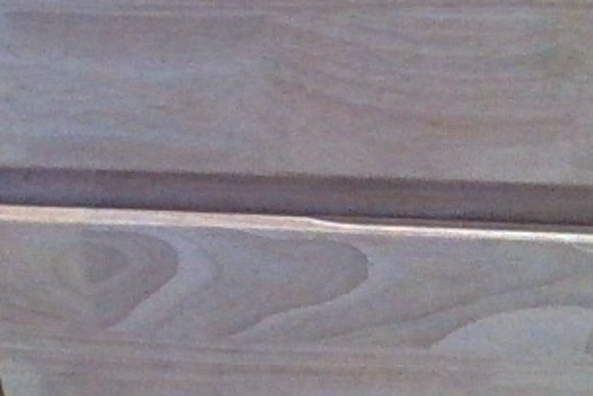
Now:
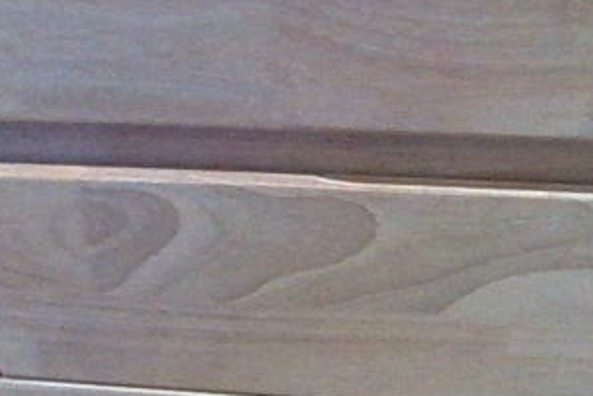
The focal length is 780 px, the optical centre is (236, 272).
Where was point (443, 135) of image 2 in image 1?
[432, 180]
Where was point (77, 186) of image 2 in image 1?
[78, 228]
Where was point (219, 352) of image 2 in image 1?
[218, 382]
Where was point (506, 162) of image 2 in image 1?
[493, 205]
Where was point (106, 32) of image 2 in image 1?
[105, 85]
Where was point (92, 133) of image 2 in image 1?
[93, 178]
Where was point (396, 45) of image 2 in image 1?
[386, 98]
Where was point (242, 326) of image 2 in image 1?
[240, 359]
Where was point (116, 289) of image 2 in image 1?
[117, 324]
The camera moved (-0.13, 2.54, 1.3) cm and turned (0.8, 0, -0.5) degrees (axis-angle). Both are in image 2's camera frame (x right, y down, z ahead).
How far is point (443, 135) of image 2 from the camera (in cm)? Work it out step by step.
Same point in image 1: (432, 180)
Lens distortion: small
With the camera's turn undone = (432, 180) rotated by (-0.8, 0, 0.5) degrees = (432, 193)
Shift in y = 193 - 135 = 58 px
Pixels from centre = 193 - 272 = -79 px
Depth = (focal length * move down - pixels from centre * move ahead) / shift = (780 * 2.54 - (-79) * 1.3) / 58 = (1981.2 - (-102.7)) / 58 = 2083.9 / 58 = 35.9 cm
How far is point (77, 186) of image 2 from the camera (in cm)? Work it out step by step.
Same point in image 1: (78, 228)
Lens distortion: small
With the camera's turn undone = (78, 228) rotated by (-0.8, 0, 0.5) degrees = (78, 238)
Shift in y = 238 - 186 = 52 px
Pixels from centre = 238 - 272 = -34 px
Depth = (focal length * move down - pixels from centre * move ahead) / shift = (780 * 2.54 - (-34) * 1.3) / 52 = (1981.2 - (-44.2)) / 52 = 2025.4 / 52 = 39.0 cm
